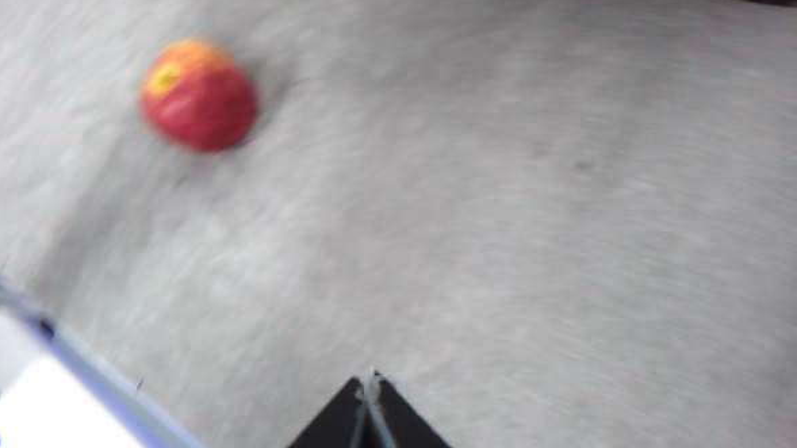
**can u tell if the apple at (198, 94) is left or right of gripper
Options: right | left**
left

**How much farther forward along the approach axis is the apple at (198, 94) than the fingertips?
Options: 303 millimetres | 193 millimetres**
303 millimetres

